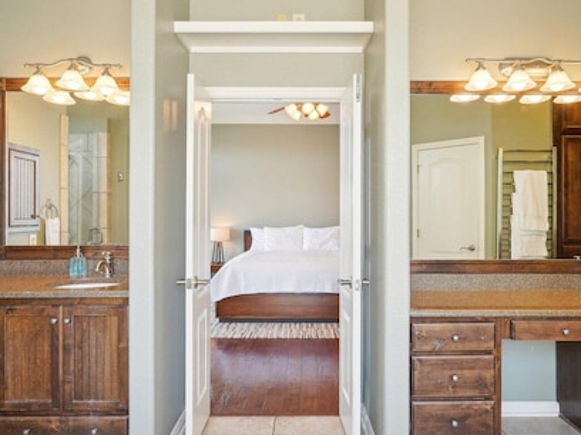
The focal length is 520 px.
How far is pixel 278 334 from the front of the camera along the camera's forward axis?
5.71m

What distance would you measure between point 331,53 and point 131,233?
1694 millimetres

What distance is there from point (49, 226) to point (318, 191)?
5827mm

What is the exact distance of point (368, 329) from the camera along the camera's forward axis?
3159mm

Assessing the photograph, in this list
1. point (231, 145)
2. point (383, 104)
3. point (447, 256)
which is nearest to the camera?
point (383, 104)

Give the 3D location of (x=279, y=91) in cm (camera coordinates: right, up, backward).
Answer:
(-6, 80, -330)

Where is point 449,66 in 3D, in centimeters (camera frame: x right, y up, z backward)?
(103, 98, -332)

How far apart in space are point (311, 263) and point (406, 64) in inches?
160

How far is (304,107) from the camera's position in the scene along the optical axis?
24.6ft

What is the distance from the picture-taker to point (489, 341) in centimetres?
268

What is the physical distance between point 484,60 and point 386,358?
2.04 m

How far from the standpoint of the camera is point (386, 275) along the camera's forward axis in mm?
2517

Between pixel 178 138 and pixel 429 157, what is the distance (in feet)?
5.12

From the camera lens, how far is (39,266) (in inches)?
137

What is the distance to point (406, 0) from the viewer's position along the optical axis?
8.24 ft

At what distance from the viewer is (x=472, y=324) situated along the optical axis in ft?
8.80

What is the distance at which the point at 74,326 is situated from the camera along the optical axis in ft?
9.21

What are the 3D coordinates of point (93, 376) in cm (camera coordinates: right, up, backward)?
(-105, -85, -280)

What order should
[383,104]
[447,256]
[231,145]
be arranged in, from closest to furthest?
[383,104] < [447,256] < [231,145]

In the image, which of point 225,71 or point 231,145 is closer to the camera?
point 225,71

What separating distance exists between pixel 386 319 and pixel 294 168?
661 centimetres

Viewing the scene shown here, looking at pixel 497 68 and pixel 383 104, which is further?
pixel 497 68

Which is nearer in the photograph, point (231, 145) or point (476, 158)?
point (476, 158)
